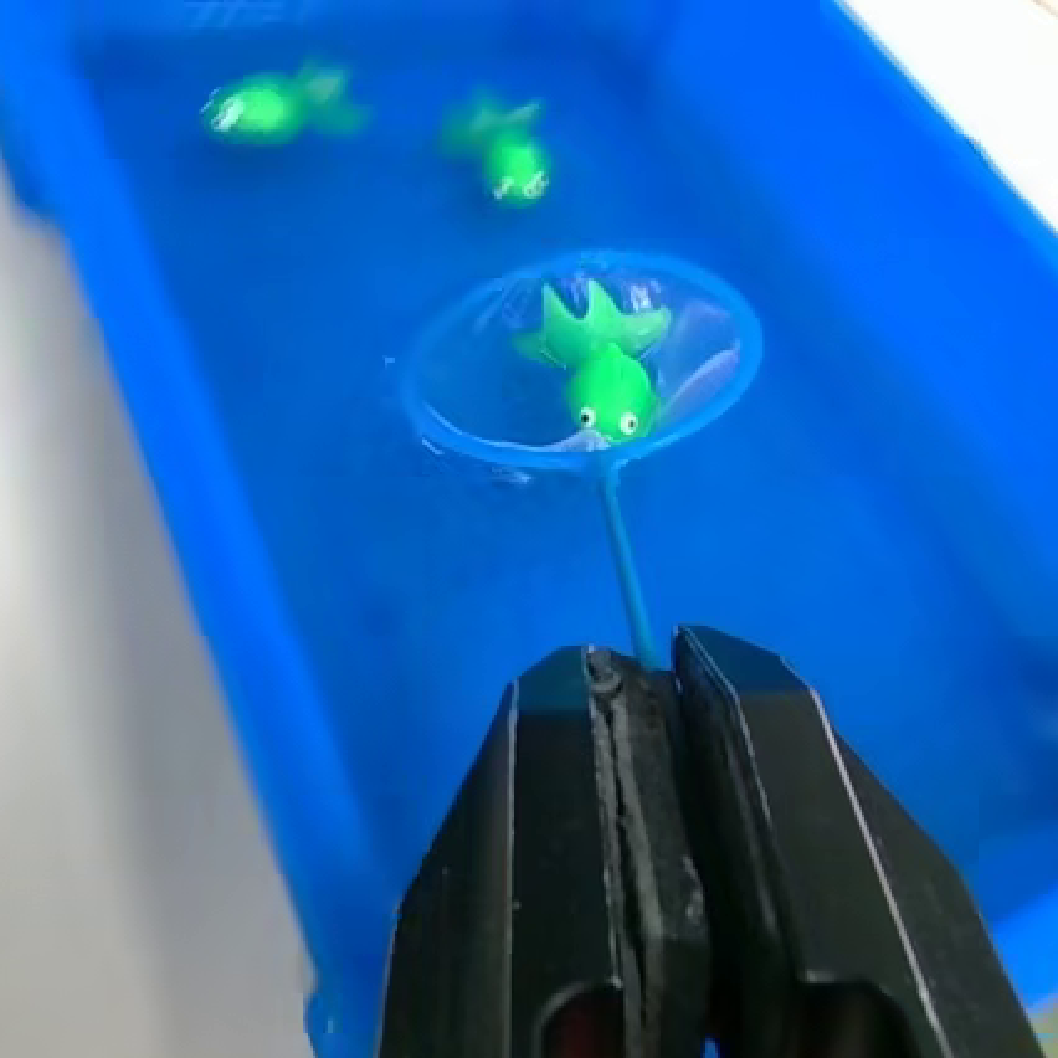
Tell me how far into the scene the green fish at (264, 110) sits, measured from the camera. 23.7 centimeters
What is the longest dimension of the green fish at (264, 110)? 3.8 centimeters
